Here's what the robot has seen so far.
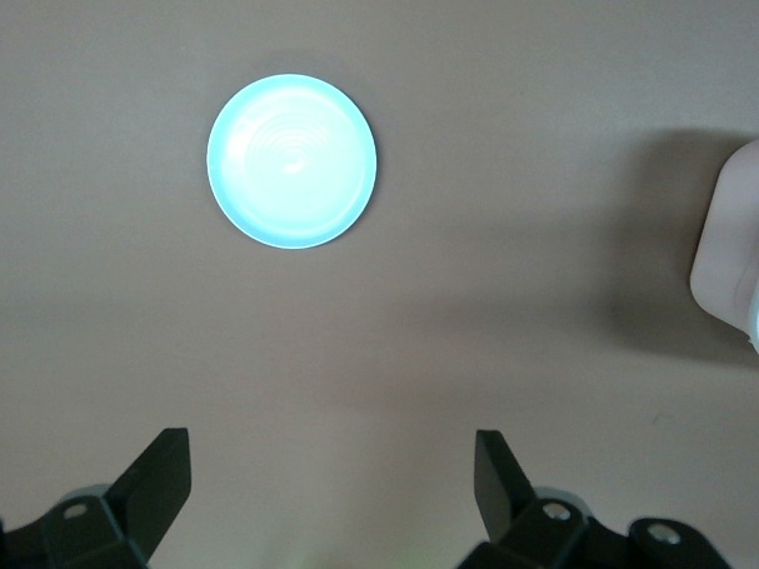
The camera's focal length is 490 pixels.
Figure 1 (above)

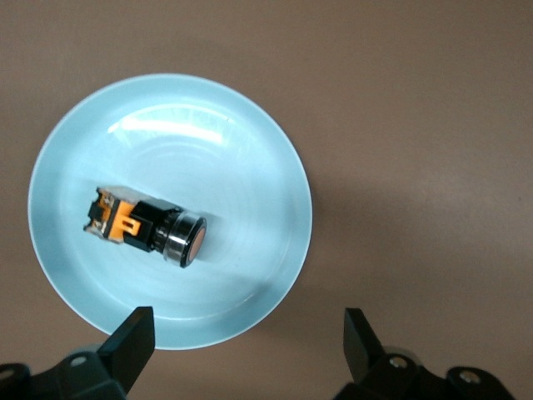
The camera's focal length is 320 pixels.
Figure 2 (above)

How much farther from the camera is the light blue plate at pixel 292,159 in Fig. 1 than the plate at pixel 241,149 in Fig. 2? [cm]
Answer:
31.6 cm
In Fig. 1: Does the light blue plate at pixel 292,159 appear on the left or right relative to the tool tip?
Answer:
left
